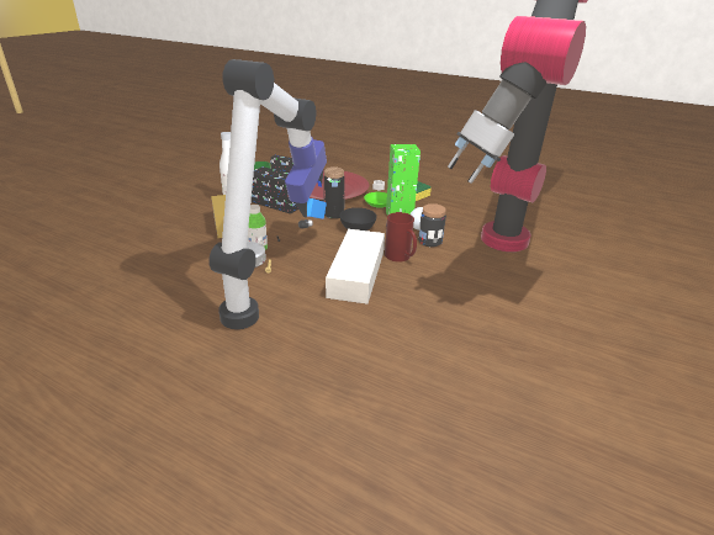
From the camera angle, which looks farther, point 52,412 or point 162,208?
point 162,208

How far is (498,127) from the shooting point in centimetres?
87.4

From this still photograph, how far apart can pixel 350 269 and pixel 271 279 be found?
0.674 feet

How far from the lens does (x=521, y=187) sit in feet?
4.073

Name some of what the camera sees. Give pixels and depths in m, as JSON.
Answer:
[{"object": "box", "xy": [402, 178], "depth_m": 1.406}, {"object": "jar", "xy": [333, 191], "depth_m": 1.421}, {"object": "bottle", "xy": [257, 227], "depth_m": 1.254}, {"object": "mug", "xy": [400, 237], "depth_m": 1.235}]

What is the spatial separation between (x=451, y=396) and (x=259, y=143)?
4.999ft

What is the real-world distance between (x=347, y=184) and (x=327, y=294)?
2.232 feet

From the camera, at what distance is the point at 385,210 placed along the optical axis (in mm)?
1539

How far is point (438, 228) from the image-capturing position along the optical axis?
131.2cm

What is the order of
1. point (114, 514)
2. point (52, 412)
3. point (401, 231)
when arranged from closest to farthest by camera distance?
point (114, 514)
point (52, 412)
point (401, 231)

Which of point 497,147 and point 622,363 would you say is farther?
point 622,363

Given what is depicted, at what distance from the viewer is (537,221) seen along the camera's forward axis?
4.932 feet

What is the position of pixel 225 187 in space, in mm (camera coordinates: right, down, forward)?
(-405, -244, 1478)

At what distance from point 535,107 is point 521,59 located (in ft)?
1.181

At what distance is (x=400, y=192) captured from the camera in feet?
4.692

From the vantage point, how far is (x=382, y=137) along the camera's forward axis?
7.159 ft

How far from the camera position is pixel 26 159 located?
182.5cm

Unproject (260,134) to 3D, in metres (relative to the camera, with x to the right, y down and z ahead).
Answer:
(-0.431, -0.595, 2.164)
